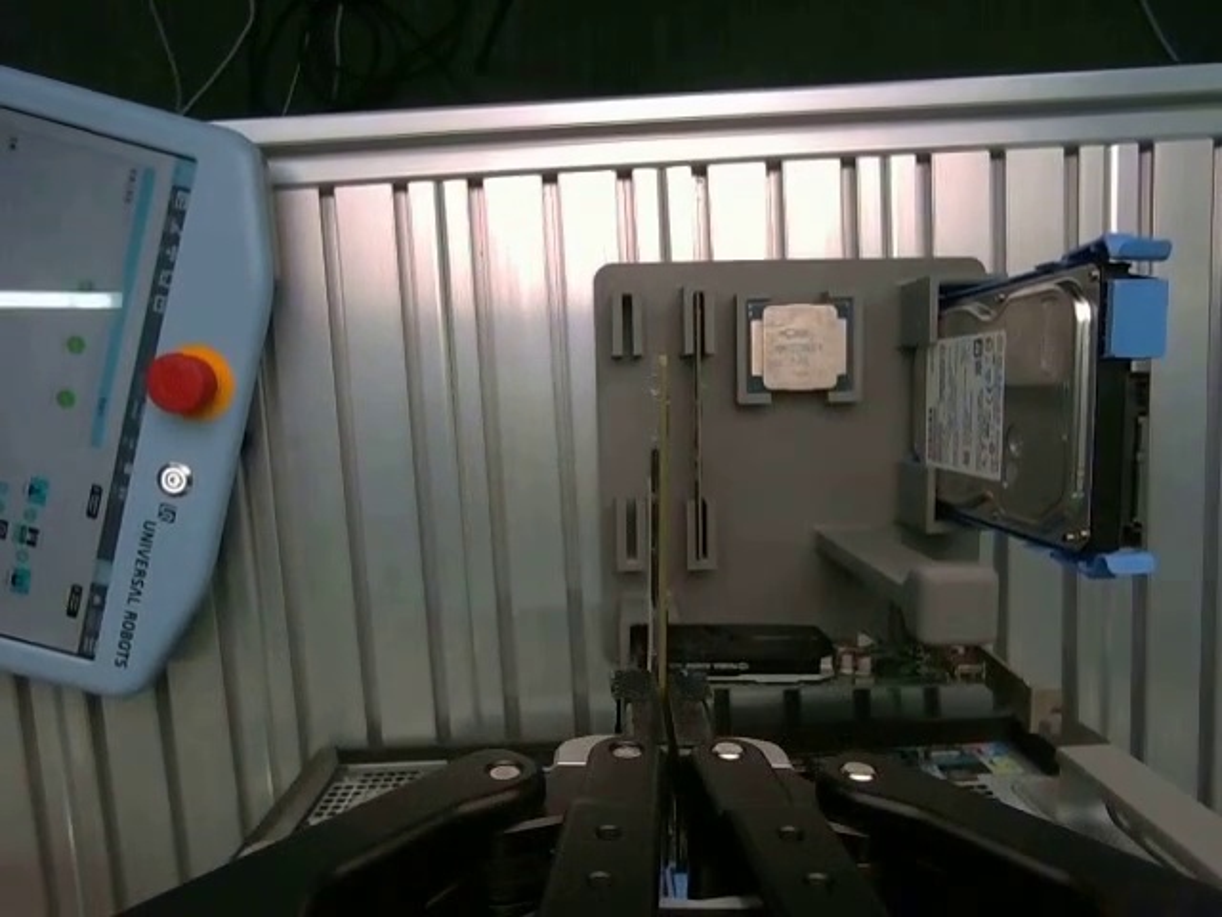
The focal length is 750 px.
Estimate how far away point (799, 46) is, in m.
1.171
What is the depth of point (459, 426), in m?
0.413
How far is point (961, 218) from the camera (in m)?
0.401
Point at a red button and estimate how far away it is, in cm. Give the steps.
Position in the image: (180, 381)
Edges: (182, 354), (182, 413)
Span in the image = 413 - 354 = 59 px
Actual span ~ 2.8 cm
Depth = focal length * actual span / span in the image = 750 * 2.8 / 59 = 35.6 cm
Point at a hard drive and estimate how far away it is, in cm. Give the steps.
Position in the image: (1033, 415)
Edges: (1034, 274), (1034, 541)
Span in the image = 541 - 274 = 267 px
Actual span ~ 10.4 cm
Depth = focal length * actual span / span in the image = 750 * 10.4 / 267 = 29.2 cm
